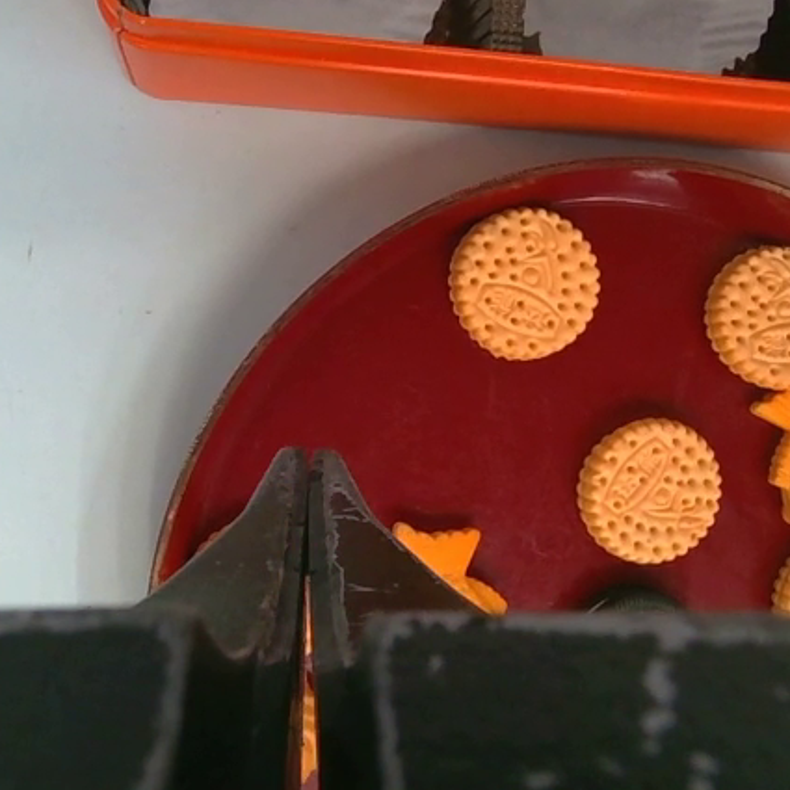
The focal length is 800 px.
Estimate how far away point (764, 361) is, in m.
0.258
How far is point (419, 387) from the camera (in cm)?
25.9
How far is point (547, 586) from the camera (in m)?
0.268
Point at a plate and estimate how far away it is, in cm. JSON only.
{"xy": [463, 432], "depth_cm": 26.2}
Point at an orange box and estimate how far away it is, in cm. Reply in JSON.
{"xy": [190, 60], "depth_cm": 20.6}
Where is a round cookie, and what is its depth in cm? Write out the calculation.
Pixel: (525, 266)
Edge pixels: (524, 209), (524, 359)
Size in the image = 359 - 209 = 150 px
Actual size ~ 4.7 cm
Distance = focal length * actual size / size in the image = 800 * 4.7 / 150 = 25.1 cm
